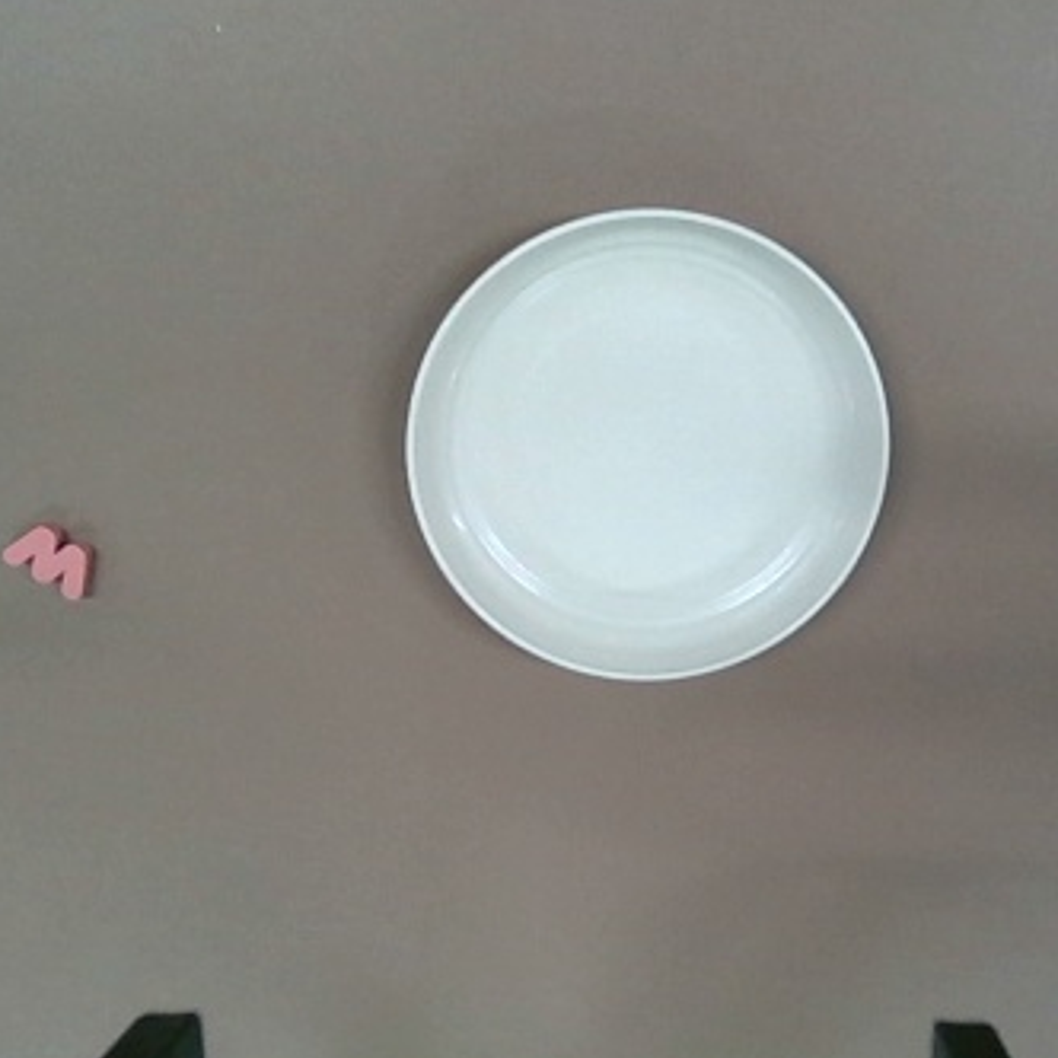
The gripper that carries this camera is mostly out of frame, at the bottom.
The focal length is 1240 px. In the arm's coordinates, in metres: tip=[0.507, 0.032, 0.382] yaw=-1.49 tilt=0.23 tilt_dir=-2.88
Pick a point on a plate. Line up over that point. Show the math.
Plate: pixel (648, 403)
Going straight down, the gripper lands at: (585, 437)
Error right in the picture ~ 0.027 m
Error up in the picture ~ 0.014 m
Picture right, in the arm's axes = (cos(yaw), sin(yaw)) = (cos(-1.49), sin(-1.49)) = (0.081, -0.997)
Picture up, in the arm's axes = (-sin(yaw), cos(yaw)) = (0.997, 0.081)
Move = error right * picture right + error up * picture up = 0.027 * (0.081, -0.997) + 0.014 * (0.997, 0.081) = (0.016, -0.026) m
Goal = tip + move = (0.507, 0.032) + (0.016, -0.026) = (0.523, 0.006) m
Distance to move = sqrt(0.016**2 + (-0.026)**2) = 0.031 m
Lined up before moving (within 0.02 m)? 0.031 >= 0.02, so no
